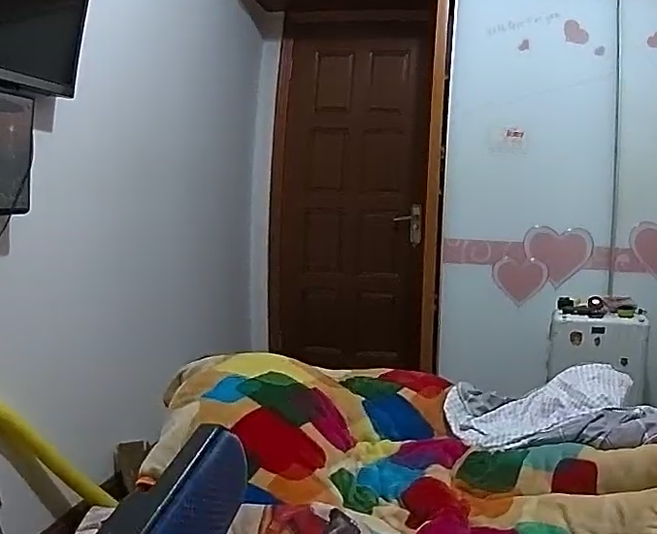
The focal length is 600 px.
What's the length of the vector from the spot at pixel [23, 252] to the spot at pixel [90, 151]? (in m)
0.44 m.
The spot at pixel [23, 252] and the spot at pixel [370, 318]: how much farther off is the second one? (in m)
1.65 m.
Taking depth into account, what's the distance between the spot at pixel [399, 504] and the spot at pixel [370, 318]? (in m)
2.18 m.
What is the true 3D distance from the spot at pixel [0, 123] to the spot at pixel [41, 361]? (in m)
0.67 m.
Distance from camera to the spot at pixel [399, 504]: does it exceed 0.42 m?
Yes.
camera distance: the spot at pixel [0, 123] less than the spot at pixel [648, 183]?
Yes.
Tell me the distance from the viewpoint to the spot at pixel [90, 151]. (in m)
1.80 m.
